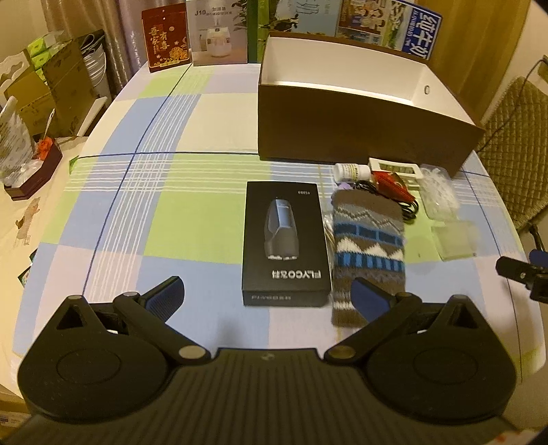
**Question:** Splitting the image down the middle and listing items per half, on which half's list, right or left, does the red packet at (164,23) appear?
**Answer:** left

**Question:** Imagine arms parked at each side of the frame. Which arm, right or left, would need to stretch less to reach the red packet at (164,23)?
**Answer:** left

